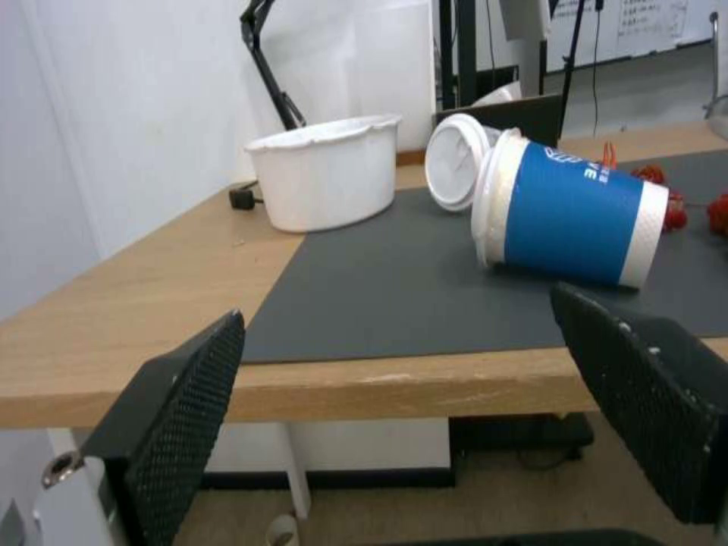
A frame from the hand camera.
Question: I'd like the distance from the camera to the spot at column 579, row 346.
Answer: 4.3 in

Question: Estimate the camera's range to the spot at column 475, row 283.
Answer: 12.1 in

Question: What depth would a depth sensor at the camera report for the spot at column 333, row 21?
Answer: 29.8 in

Question: Give an estimate of the distance between the spot at column 5, row 387 and the spot at column 475, row 283.
Answer: 14.0 in

Question: How far away does the spot at column 8, row 66 sit from the point where this was shot?
Answer: 29.3 in

Question: The spot at column 404, row 390 and the spot at column 5, row 387: which is further from the camera?
Answer: The spot at column 5, row 387

